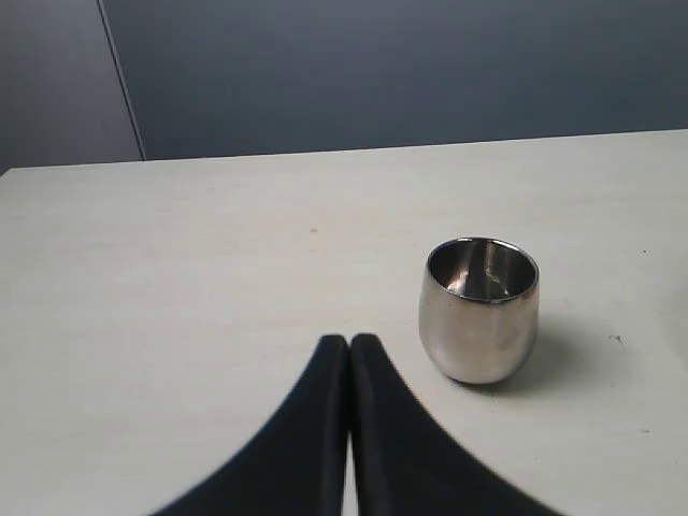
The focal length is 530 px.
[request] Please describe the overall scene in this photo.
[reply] A pale, nearly empty tabletop extends towards a dark grey vertical surface in the background. A single round, open-topped cup stands on the right side of the table. The dark tips of a gripper are visible at the bottom of the view.
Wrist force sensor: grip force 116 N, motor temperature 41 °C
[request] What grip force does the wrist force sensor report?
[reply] The reported grip force is 116 N.
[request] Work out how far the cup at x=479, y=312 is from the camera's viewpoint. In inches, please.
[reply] 12.6 inches
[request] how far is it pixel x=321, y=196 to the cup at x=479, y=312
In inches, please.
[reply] 13.1 inches
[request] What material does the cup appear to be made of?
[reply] Polished metal
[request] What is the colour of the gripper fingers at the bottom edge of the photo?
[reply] The gripper fingers are black.
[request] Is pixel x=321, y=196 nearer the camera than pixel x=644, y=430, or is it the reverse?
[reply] pixel x=644, y=430
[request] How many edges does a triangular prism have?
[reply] Nine edges
